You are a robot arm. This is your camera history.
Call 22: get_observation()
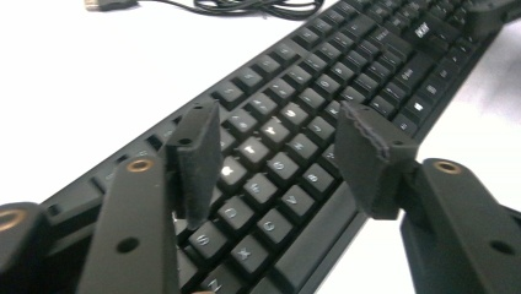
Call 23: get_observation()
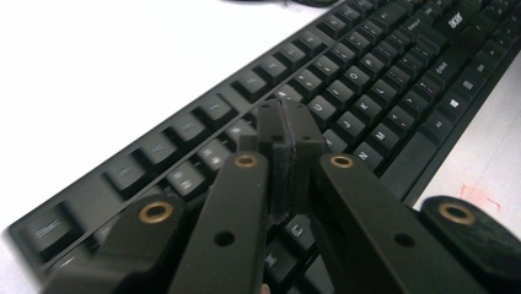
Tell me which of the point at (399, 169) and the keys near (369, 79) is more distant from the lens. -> The keys near (369, 79)
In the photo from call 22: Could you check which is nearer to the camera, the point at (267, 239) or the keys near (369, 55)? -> The point at (267, 239)
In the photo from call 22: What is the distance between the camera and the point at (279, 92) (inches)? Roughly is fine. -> 7in
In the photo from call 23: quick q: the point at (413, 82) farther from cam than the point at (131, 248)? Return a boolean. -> True
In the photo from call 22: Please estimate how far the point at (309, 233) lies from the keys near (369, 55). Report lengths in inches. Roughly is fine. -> 6in
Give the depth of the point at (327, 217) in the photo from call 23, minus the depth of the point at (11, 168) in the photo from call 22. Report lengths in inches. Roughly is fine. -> -3in
